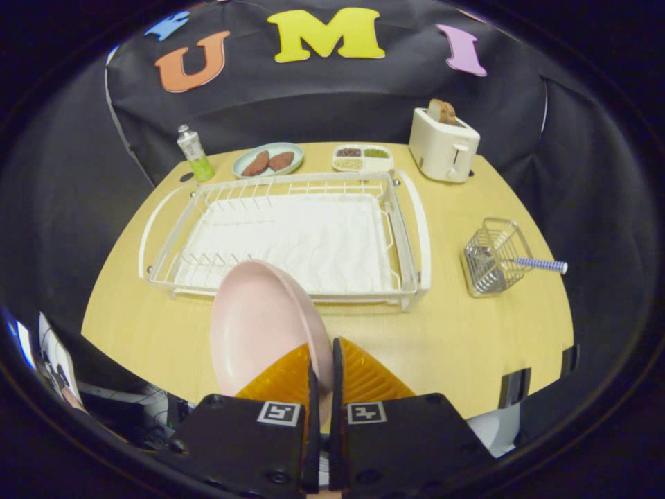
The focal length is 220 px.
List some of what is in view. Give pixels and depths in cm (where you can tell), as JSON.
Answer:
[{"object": "pale pink round plate", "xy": [255, 326]}, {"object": "small silver wire basket", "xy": [494, 257]}, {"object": "white wire dish rack", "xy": [294, 232]}, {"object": "light wooden tabletop", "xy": [473, 346], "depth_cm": 25.1}, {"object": "blue-and-white patterned handle", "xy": [539, 263]}]

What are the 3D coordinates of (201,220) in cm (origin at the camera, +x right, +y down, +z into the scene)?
(-27.8, -7.4, 41.2)

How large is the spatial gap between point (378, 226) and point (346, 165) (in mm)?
256

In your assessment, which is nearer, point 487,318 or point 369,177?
point 487,318

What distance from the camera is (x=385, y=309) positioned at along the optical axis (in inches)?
11.73

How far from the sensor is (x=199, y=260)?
34.6 cm

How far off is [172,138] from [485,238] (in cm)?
102.1

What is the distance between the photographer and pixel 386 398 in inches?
2.91

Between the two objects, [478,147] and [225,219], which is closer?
[225,219]

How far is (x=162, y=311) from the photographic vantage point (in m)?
0.28

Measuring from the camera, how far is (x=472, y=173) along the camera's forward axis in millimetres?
544

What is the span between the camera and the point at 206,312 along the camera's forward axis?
0.947ft

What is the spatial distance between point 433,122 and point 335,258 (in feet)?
1.47

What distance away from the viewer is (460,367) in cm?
23.2

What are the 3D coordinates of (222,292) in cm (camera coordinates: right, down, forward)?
(-11.7, 5.2, 21.5)

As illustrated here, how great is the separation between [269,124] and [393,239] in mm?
631

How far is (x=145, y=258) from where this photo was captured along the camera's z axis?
0.36m

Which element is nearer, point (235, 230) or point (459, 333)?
point (459, 333)
